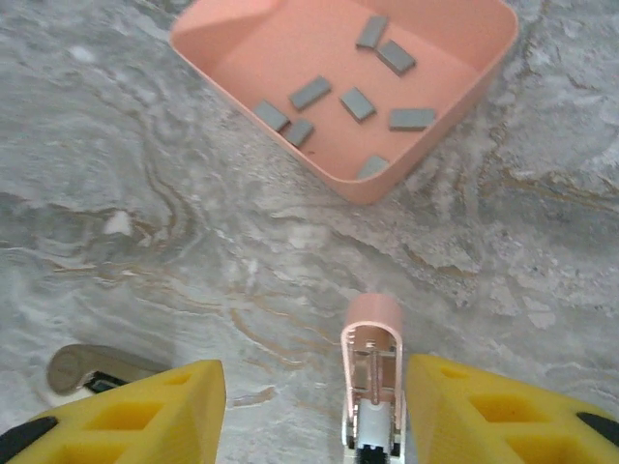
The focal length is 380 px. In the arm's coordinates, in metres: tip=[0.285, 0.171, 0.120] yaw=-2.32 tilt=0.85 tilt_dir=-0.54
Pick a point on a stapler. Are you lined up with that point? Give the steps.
Stapler: at (374, 401)
Going straight down, the gripper lands at: (353, 378)
Gap right in the image: about 0.006 m
Gap up in the image: about -0.009 m
Image right, in the arm's axes = (cos(yaw), sin(yaw)) = (cos(-2.32), sin(-2.32)) = (-0.681, -0.732)
Image up, in the arm's axes = (-sin(yaw), cos(yaw)) = (0.732, -0.681)
Move = gap right * image right + gap up * image up = 0.006 * (-0.681, -0.732) + (-0.009) * (0.732, -0.681) = (-0.011, 0.002) m
Goal = tip + move = (0.285, 0.171) + (-0.011, 0.002) = (0.274, 0.173) m
Distance to move = sqrt((-0.011)^2 + 0.002^2) = 0.011 m
Lined up (within 0.02 m)? 0.011 < 0.02, so yes
